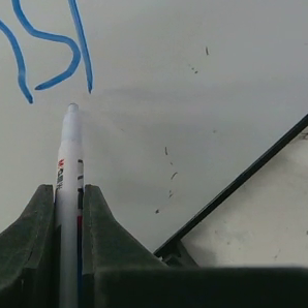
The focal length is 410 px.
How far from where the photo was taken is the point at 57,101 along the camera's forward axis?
0.635 feet

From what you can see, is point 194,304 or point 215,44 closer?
point 194,304

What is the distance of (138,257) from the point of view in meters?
0.082

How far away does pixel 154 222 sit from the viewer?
248 mm

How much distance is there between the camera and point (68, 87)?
0.191m

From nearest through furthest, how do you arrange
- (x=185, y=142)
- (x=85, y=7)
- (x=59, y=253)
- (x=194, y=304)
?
(x=194, y=304), (x=59, y=253), (x=85, y=7), (x=185, y=142)

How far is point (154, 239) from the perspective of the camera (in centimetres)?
25.6

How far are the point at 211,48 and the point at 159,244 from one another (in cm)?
12.6

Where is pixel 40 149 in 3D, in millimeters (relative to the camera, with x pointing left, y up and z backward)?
(59, 2, -206)

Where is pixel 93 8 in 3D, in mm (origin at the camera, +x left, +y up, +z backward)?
(26, 64, -174)

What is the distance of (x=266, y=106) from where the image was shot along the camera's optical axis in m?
0.220

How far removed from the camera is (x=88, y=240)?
0.091 metres

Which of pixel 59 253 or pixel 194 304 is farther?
pixel 59 253

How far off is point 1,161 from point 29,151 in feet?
0.053

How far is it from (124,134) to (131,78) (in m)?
0.032

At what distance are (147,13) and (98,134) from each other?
64 mm

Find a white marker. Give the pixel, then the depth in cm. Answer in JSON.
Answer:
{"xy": [69, 148], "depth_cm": 15.4}

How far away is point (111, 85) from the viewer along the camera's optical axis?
0.641 ft
